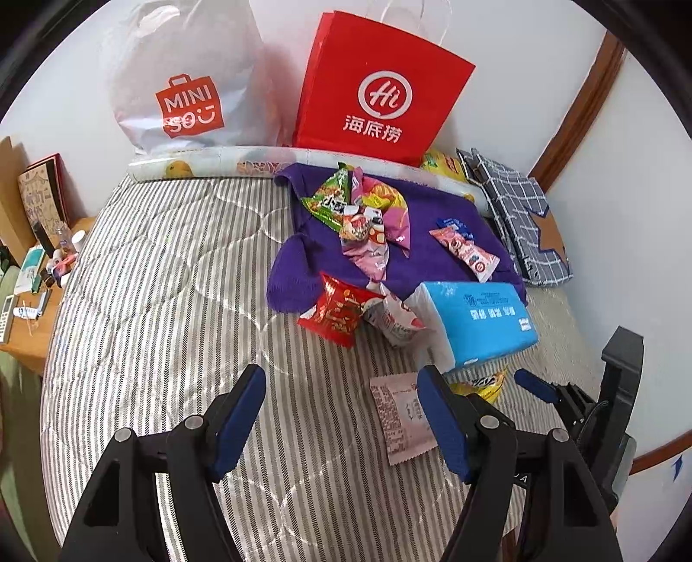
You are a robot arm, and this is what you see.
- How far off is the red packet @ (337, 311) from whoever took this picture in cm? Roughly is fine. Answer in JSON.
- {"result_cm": 22}
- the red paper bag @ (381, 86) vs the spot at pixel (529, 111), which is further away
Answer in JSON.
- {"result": "spot at pixel (529, 111)"}
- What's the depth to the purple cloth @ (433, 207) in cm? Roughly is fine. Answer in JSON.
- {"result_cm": 42}
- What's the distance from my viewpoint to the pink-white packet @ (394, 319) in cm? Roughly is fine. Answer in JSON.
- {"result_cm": 22}
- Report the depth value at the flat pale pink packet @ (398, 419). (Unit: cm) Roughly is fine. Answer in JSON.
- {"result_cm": 20}
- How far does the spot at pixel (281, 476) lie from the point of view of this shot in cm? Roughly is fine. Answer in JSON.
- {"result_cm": 17}
